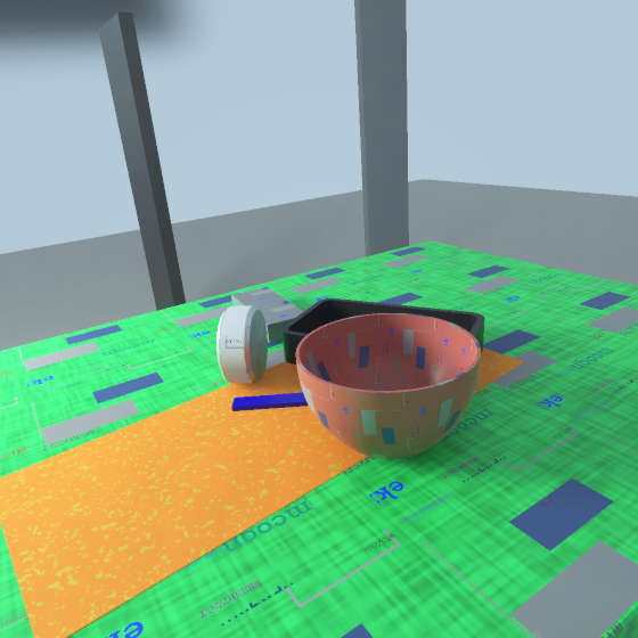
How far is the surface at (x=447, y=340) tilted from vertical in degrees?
5
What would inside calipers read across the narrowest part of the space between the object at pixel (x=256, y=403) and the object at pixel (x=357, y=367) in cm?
2.7
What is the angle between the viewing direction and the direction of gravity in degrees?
68
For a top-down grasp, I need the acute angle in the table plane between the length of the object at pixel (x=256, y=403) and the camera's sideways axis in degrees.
1
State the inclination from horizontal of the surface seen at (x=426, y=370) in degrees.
64
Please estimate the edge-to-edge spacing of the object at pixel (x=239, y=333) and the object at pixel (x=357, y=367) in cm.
7.6
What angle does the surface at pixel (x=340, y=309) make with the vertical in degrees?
0
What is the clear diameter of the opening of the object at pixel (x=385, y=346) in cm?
15.1
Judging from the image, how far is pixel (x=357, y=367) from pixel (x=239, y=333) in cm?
12.5
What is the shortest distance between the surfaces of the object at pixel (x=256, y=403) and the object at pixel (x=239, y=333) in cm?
1.8
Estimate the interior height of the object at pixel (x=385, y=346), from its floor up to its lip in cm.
8.1
